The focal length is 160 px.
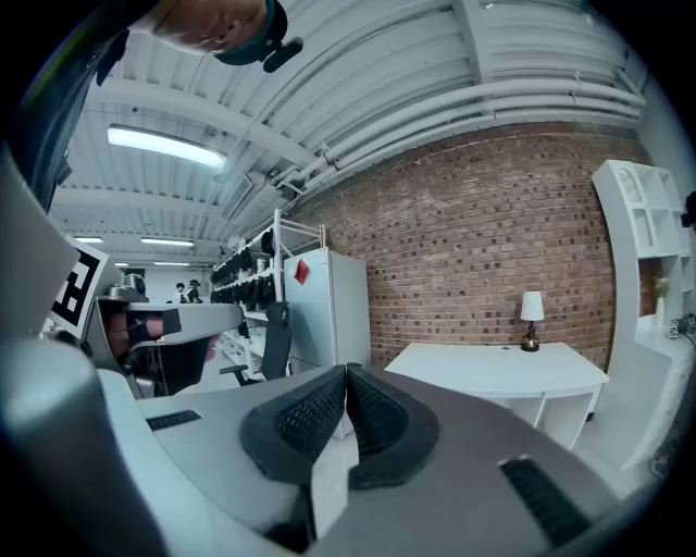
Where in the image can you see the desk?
(501, 364)

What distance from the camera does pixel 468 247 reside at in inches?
42.42

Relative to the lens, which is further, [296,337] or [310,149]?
[310,149]

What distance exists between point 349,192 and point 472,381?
1.944 m

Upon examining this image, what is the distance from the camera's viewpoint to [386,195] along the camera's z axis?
1.463m

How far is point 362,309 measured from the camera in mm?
1403

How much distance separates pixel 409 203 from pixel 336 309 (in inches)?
43.47

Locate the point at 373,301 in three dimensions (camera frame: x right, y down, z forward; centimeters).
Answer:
(23.5, 21.0, 154.5)

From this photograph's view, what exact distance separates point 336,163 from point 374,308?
59.32 inches

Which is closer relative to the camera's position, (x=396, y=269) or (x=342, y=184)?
(x=396, y=269)

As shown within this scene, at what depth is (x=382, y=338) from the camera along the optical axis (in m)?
1.486

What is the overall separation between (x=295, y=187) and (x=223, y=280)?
1997 mm

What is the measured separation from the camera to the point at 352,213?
168.9 centimetres

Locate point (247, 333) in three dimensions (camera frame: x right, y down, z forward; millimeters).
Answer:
(-1228, 648, 1752)

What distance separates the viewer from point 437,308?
1211mm

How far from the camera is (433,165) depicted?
1.191 m

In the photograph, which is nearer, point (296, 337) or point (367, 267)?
point (296, 337)

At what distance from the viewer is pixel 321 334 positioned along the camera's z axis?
1092 millimetres
